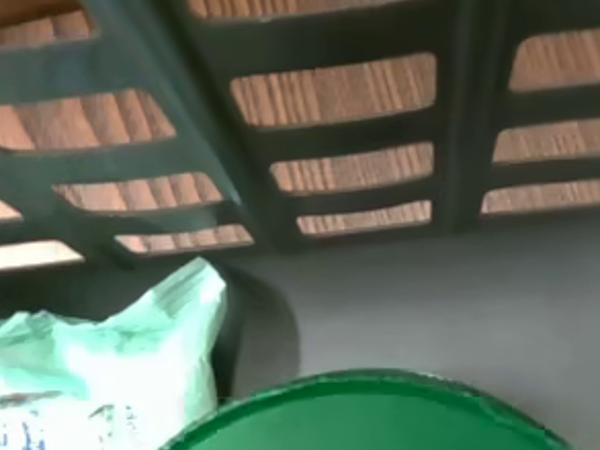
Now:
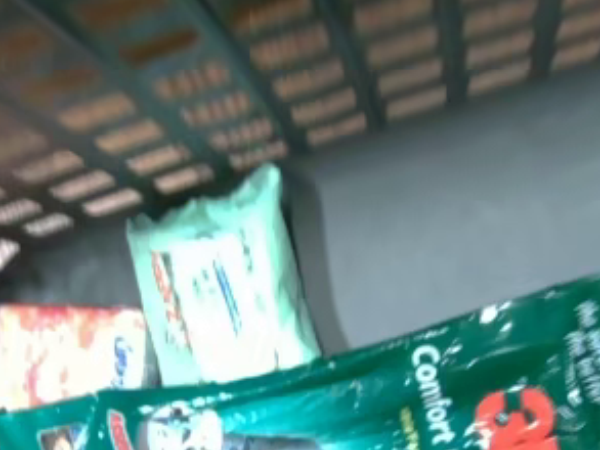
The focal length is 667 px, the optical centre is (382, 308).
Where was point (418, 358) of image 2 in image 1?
out of view
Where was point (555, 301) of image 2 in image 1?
out of view
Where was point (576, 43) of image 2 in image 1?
out of view
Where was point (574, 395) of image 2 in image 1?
out of view
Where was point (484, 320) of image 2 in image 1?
out of view
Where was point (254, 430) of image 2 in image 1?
out of view
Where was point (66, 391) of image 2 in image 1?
out of view
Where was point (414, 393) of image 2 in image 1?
out of view
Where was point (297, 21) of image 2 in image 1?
out of view
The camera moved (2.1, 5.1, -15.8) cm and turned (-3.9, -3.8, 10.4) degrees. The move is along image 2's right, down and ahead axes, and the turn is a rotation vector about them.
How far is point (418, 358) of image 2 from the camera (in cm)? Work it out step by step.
In image 1: out of view, so can't triangulate
Estimated depth: about 25.3 cm
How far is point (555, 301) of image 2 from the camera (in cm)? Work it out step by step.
In image 1: out of view, so can't triangulate
Estimated depth: about 24.5 cm
